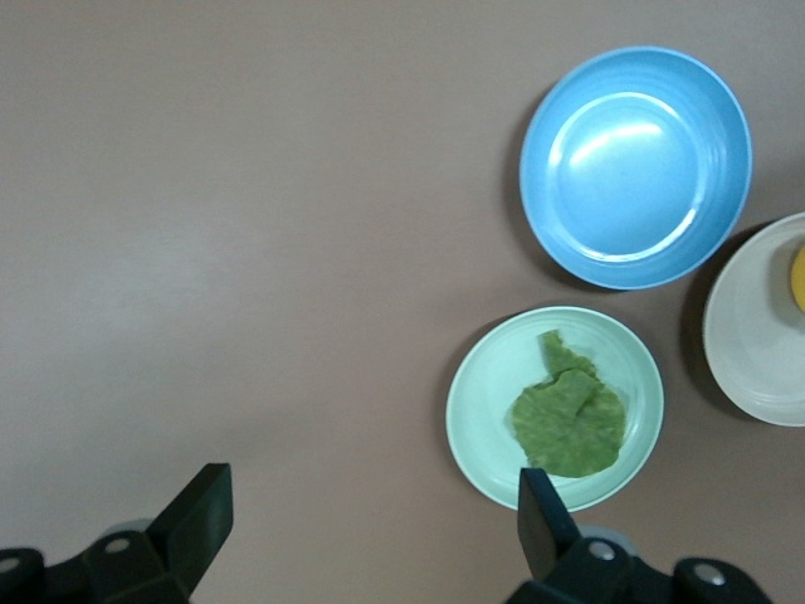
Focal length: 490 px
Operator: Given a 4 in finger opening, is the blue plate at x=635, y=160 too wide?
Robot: yep
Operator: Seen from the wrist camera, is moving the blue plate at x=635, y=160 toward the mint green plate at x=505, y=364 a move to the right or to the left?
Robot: left
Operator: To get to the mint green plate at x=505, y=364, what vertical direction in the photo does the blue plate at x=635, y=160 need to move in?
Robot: down
